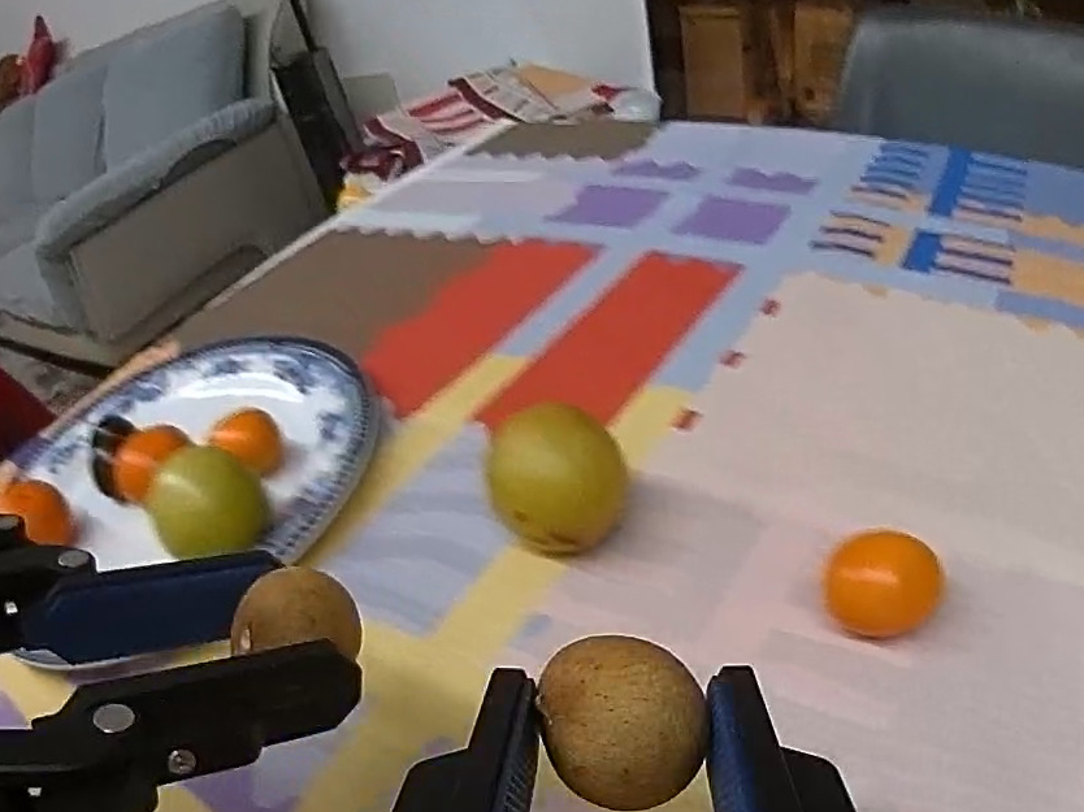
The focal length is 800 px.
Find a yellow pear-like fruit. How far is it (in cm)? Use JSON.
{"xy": [625, 716], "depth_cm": 10.9}
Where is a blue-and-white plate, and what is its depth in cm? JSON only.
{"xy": [316, 394], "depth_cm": 35.7}
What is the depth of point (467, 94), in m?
1.52
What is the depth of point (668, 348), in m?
0.37
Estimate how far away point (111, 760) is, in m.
0.10
